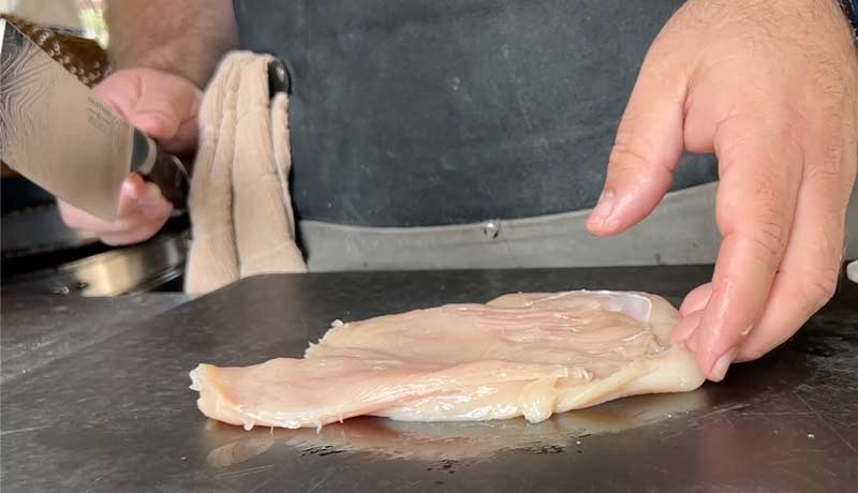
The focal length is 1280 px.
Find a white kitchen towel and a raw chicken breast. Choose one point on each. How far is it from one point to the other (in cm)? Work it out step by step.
White kitchen towel: at (240, 180), depth ≈ 74.0 cm
Raw chicken breast: at (466, 364), depth ≈ 47.7 cm
Gap across the image ≈ 14.8 cm
Depth gap = 74.0 - 47.7 = 26.3 cm
Total distance = √(gap across the image² + depth gap²) = √(14.8² + 26.3²) = 30.2 cm
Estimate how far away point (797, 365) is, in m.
0.471
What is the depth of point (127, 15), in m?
0.837
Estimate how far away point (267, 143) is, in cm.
73.9
